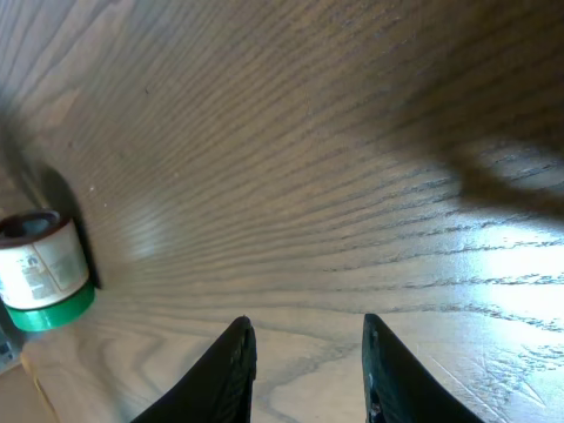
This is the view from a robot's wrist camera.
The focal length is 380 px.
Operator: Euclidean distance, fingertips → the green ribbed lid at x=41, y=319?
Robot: About 0.324 m from the green ribbed lid at x=41, y=319.
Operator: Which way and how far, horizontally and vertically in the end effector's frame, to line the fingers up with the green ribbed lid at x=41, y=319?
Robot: To line the gripper up with the green ribbed lid at x=41, y=319 in its own frame, it should move 0.223 m left and 0.148 m down.
